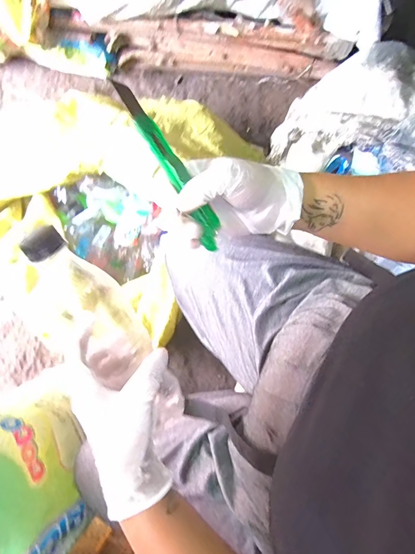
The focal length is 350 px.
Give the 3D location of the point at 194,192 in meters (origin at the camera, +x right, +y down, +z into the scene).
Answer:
(-0.011, -0.074, 0.306)

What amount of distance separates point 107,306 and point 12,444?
0.405 m

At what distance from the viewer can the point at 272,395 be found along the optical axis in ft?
1.223

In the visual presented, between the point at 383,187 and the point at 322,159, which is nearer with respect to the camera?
the point at 383,187

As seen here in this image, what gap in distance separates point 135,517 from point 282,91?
115.2 centimetres

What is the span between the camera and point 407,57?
90.1 cm

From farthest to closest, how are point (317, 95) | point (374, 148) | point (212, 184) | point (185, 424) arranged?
point (317, 95), point (374, 148), point (185, 424), point (212, 184)

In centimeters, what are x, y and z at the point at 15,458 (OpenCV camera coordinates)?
(-26.9, 25.4, 48.9)

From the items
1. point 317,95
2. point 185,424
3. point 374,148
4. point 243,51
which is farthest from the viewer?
point 243,51

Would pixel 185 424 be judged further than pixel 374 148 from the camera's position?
No

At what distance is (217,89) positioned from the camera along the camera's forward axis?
3.781 ft

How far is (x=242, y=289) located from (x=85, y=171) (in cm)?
61.4

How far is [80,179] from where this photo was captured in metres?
0.912

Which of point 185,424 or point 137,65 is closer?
point 185,424

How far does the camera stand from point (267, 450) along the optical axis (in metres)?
0.352

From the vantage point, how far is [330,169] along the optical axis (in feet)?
2.730

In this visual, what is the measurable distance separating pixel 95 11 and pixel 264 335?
98.1cm

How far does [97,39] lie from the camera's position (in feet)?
3.410

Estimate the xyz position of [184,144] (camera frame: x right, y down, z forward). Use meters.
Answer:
(-0.057, -0.331, 0.869)

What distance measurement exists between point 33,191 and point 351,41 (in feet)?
2.998

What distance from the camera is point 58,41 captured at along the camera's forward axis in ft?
3.271

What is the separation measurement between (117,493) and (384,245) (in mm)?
331

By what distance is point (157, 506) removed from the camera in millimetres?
292
